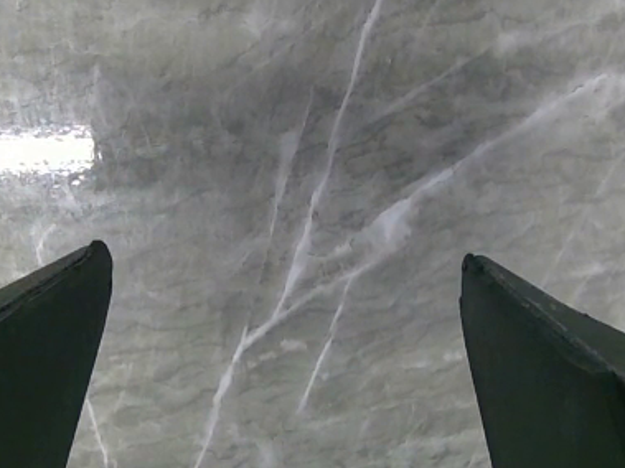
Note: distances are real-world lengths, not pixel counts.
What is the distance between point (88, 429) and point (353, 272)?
110 millimetres

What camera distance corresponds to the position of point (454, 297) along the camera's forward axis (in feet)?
0.752

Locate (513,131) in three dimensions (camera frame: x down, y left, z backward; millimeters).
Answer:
(-33, -64, -204)

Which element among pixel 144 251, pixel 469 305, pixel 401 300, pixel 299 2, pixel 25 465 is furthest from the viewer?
pixel 401 300

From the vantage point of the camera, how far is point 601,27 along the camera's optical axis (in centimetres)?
19.3

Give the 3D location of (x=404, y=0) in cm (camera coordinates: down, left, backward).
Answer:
(-6.7, -2.7, -18.1)

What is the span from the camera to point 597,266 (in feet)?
0.761

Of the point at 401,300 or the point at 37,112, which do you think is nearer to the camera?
the point at 37,112

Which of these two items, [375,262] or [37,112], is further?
[375,262]

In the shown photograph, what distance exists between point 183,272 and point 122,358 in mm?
39

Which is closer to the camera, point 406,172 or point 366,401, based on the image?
point 406,172

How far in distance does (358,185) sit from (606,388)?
13.3 cm

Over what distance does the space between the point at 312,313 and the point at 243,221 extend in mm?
43

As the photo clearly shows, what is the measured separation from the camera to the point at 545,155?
209 mm

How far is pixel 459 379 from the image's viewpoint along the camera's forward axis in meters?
0.247

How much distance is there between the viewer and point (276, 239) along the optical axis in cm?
21.0

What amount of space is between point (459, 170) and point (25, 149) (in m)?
0.133

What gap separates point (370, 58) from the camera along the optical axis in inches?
7.37

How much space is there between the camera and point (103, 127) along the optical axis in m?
0.186

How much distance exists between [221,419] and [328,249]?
0.254ft

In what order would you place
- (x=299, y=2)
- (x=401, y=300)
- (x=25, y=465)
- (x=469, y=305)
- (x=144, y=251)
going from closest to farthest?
(x=25, y=465)
(x=469, y=305)
(x=299, y=2)
(x=144, y=251)
(x=401, y=300)

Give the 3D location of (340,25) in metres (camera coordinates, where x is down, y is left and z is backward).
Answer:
(-0.060, -0.008, -0.182)

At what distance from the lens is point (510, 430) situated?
0.381 ft
